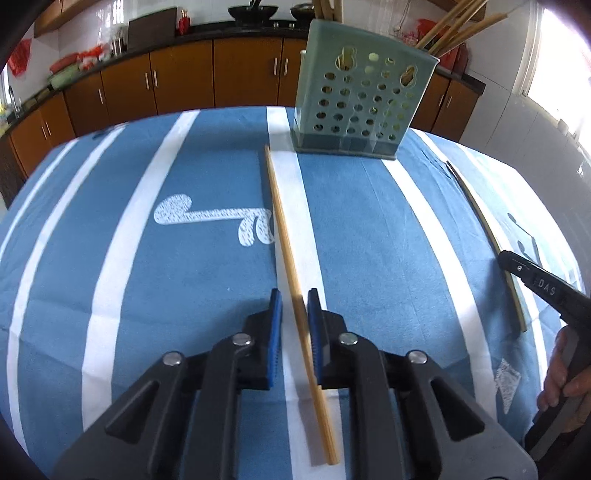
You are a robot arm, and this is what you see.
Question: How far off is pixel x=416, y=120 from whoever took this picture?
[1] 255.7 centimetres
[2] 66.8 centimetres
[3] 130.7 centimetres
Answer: 3

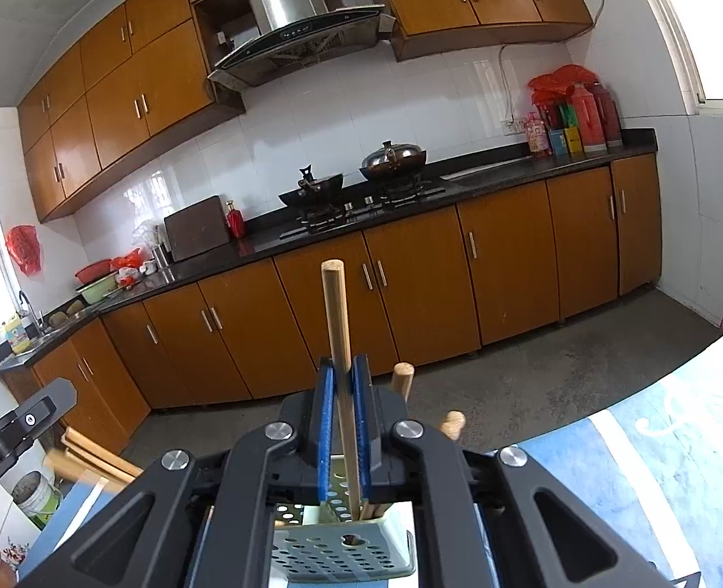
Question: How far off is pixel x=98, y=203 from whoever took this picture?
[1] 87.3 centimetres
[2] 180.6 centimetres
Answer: 2

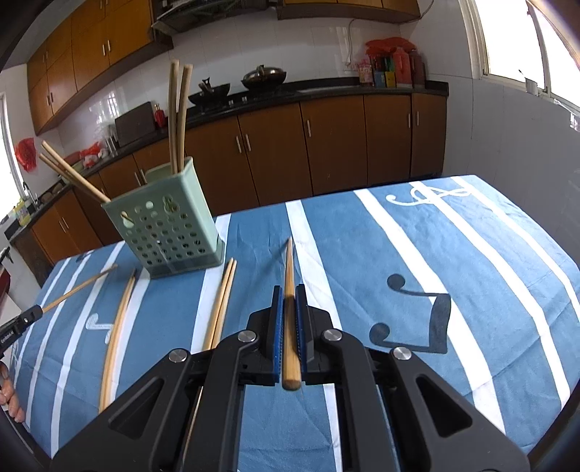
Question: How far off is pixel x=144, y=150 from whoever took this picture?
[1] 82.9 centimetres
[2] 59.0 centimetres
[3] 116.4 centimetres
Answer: 3

